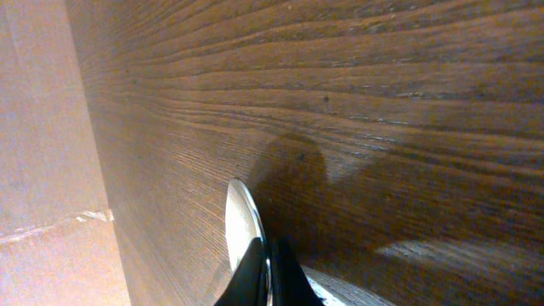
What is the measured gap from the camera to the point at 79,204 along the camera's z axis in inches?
16.49

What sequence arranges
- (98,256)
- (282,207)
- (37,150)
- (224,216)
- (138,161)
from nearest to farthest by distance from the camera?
(282,207) < (224,216) < (138,161) < (37,150) < (98,256)

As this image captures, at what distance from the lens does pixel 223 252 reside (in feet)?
0.47

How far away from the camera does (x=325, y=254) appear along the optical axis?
0.09 metres

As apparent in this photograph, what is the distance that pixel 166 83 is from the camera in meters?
0.15

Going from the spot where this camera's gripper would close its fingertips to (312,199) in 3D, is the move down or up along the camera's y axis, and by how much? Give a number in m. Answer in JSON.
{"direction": "up", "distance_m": 0.020}

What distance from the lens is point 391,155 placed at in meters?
0.06

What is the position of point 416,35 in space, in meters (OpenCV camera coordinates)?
(0.028, -0.023, 0.053)

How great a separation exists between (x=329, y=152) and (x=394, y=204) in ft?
0.07

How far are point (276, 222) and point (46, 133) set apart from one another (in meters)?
0.43

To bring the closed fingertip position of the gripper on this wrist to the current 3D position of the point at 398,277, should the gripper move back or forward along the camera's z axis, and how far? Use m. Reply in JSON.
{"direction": "back", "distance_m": 0.028}

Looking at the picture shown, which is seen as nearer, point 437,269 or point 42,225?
point 437,269

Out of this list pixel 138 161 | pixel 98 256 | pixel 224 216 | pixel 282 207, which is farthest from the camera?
pixel 98 256

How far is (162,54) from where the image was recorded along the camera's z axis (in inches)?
5.91

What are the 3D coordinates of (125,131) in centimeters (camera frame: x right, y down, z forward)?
(-13.7, -2.1, 25.5)

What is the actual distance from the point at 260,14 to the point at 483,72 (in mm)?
62

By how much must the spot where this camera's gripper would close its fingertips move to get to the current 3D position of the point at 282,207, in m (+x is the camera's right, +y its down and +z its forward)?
(0.004, -0.015, 0.001)

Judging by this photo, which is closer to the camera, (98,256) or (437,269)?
(437,269)

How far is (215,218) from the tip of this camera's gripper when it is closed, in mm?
53

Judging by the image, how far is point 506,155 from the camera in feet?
0.15

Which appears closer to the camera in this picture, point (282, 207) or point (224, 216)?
point (282, 207)

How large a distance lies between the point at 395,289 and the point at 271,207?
47 millimetres

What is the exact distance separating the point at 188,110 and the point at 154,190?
109 millimetres

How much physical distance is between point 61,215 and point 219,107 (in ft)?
1.41

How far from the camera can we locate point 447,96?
51 mm

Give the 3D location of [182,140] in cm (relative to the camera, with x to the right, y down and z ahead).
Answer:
(-5.0, -0.7, 15.3)

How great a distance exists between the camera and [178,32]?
0.13 m
